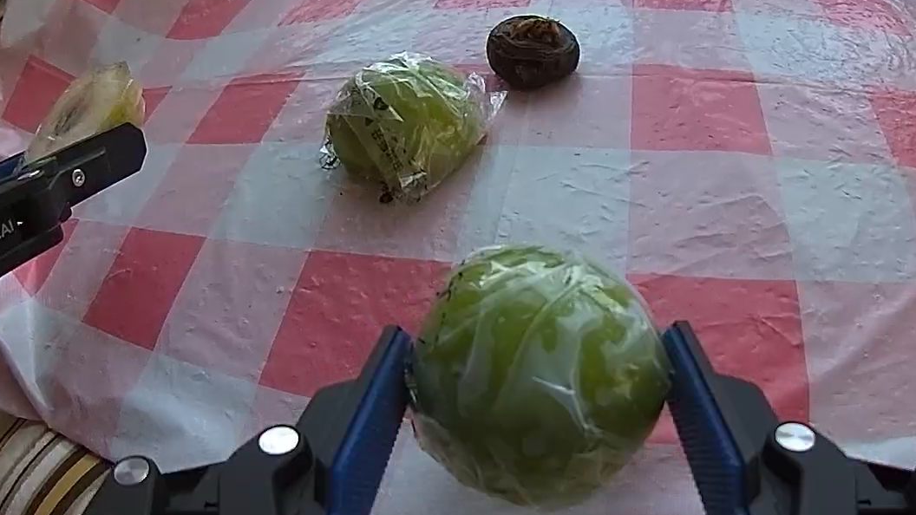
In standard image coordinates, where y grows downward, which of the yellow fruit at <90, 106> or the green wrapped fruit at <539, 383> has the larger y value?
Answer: The green wrapped fruit.
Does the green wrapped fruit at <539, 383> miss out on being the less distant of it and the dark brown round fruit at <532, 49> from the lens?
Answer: No.
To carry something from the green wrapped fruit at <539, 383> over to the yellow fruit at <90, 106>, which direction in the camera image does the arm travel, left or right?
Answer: Left.
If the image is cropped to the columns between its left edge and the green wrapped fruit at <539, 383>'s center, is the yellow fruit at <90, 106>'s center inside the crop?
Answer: Yes.
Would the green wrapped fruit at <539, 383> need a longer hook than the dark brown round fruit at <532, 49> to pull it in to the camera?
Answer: No.
